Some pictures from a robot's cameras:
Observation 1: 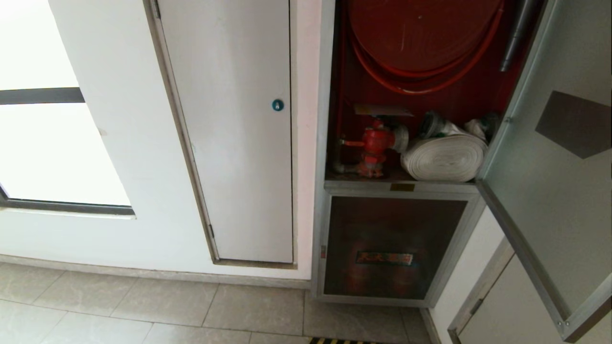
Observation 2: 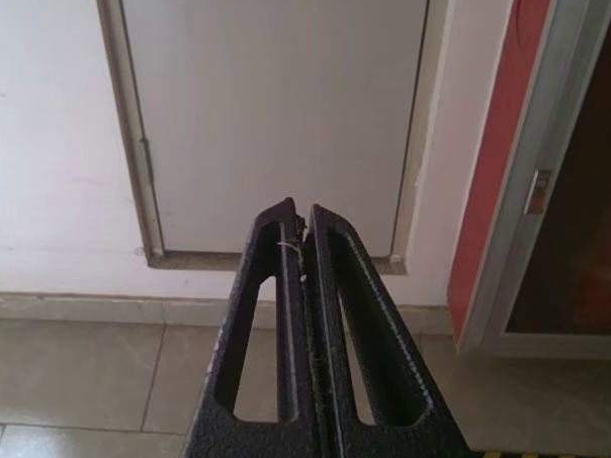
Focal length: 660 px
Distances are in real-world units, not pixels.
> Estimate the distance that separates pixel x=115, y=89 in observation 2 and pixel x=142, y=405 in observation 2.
63.1 cm
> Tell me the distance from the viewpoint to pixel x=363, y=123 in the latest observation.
117.7 cm
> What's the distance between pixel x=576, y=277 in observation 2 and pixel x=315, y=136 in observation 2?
49.8 cm
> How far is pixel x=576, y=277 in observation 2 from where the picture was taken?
113.1 cm
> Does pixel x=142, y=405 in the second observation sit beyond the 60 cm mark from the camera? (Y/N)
Y
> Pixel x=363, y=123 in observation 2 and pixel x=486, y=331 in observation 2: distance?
43.0 cm
